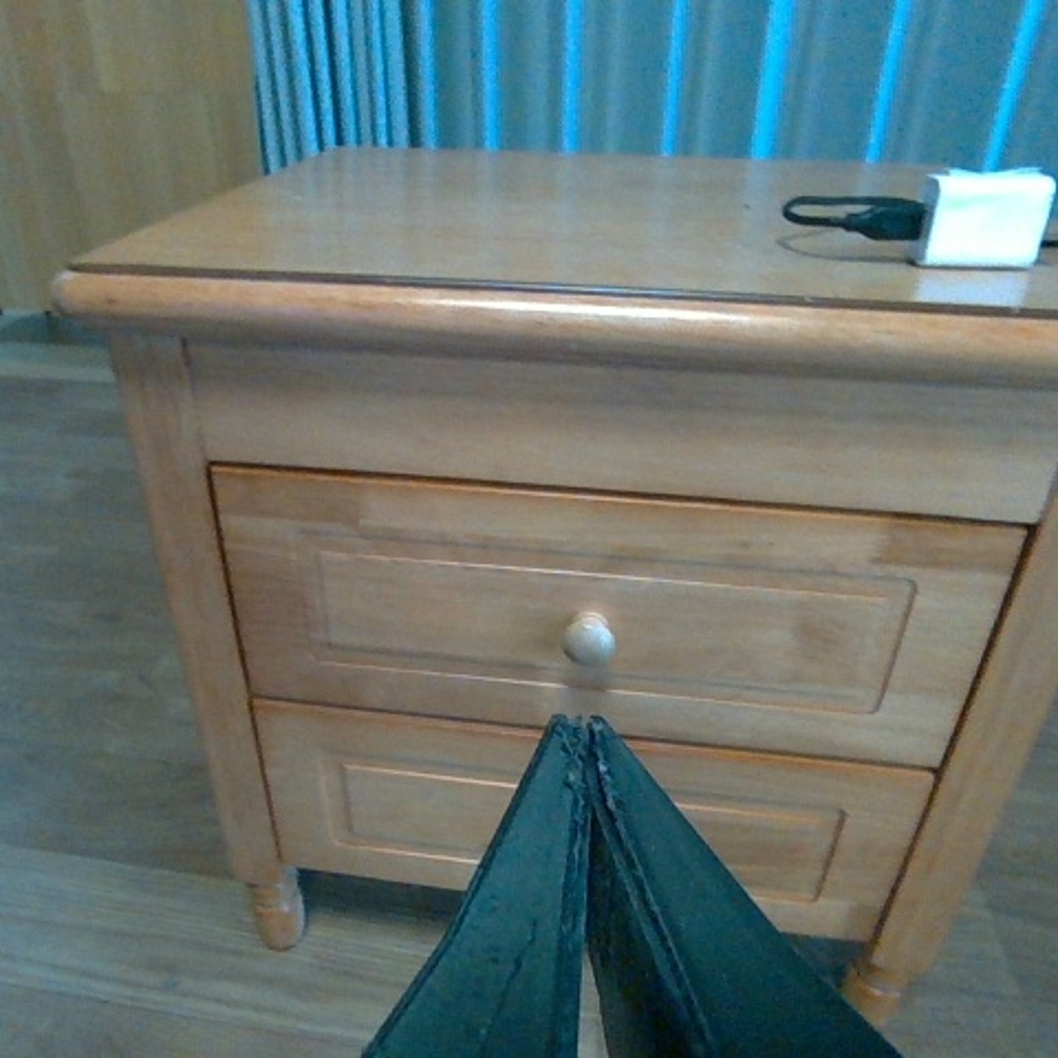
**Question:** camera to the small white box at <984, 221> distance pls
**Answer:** 14.4in

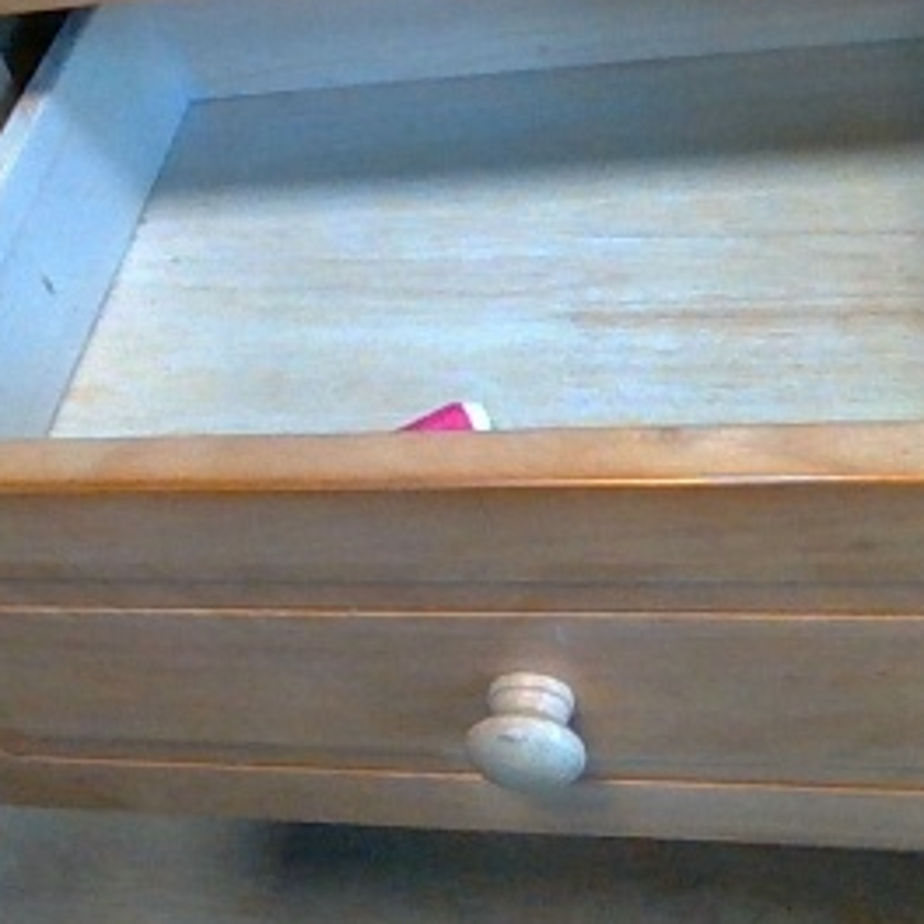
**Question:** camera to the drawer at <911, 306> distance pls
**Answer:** 15.7in

